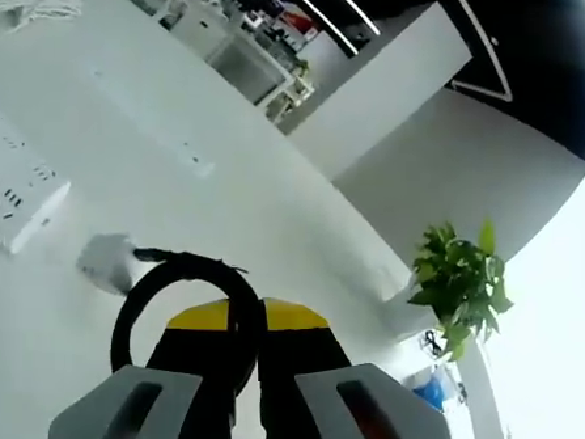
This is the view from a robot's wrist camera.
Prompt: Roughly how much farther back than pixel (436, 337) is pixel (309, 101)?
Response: ~179.1cm

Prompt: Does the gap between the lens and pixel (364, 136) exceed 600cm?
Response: no

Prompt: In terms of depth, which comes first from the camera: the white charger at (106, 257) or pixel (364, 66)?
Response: the white charger at (106, 257)

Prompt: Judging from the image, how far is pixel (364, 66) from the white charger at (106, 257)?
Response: ~270.4cm

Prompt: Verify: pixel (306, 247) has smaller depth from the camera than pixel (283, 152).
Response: yes

